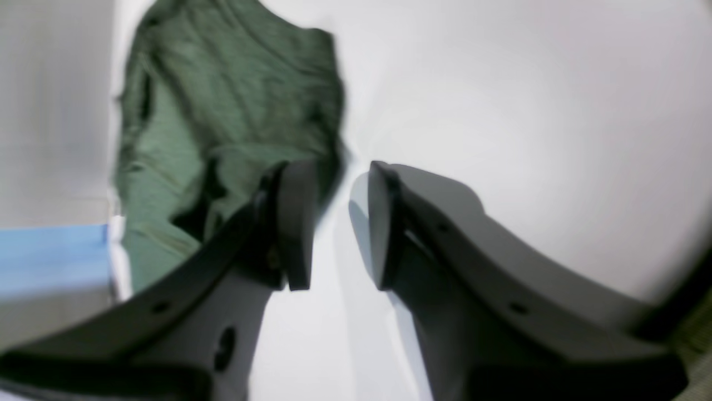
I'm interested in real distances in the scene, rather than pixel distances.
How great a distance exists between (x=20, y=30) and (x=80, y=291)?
642mm

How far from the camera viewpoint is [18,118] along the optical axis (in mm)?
560

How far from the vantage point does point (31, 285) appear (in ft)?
2.570

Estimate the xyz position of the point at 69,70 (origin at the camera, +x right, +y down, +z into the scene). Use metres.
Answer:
(-0.533, -0.246, 0.563)

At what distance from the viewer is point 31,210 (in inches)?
26.19

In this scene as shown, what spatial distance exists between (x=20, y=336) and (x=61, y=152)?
0.452 m

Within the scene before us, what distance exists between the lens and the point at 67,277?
0.830 meters

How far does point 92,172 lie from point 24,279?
39.5cm

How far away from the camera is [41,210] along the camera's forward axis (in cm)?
67.7

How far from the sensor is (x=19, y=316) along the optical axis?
72.5cm

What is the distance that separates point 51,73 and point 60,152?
16.8 cm

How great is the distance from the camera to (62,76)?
0.561 m

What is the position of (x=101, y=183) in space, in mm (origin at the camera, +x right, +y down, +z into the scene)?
(-600, -43, 721)

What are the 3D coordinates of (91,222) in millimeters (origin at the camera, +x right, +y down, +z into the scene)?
(-660, 53, 762)

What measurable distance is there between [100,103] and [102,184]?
203 mm

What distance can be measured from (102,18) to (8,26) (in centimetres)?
13.3

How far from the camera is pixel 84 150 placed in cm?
65.8

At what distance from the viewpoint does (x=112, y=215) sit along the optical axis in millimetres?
756
